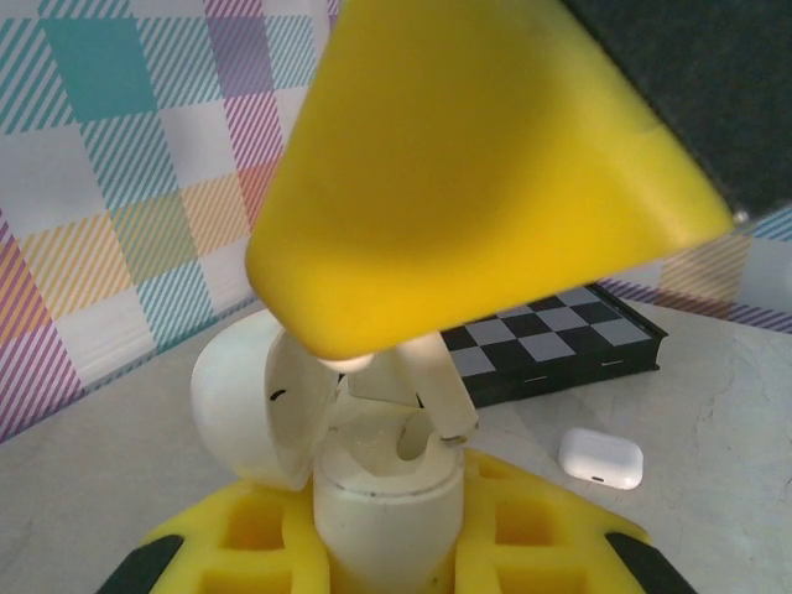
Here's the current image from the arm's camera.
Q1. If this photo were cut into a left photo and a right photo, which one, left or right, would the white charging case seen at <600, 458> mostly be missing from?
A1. left

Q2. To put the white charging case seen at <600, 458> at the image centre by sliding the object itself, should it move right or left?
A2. left

